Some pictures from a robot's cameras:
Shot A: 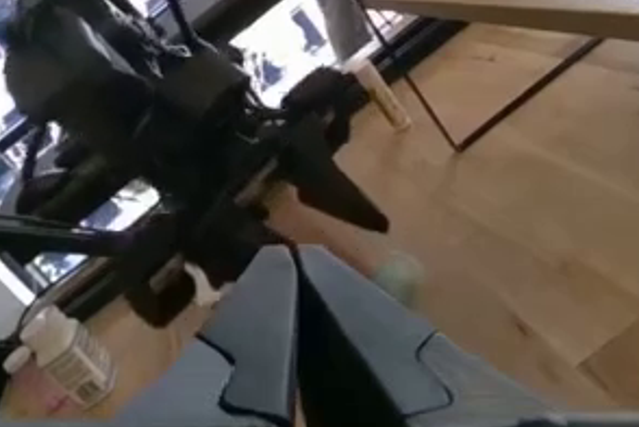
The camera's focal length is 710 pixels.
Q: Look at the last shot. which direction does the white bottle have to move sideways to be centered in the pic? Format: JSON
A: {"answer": "right"}
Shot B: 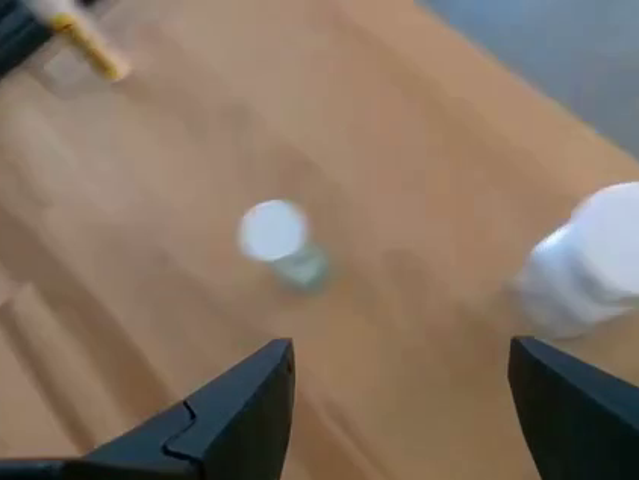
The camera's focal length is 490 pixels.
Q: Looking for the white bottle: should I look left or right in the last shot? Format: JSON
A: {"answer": "right"}
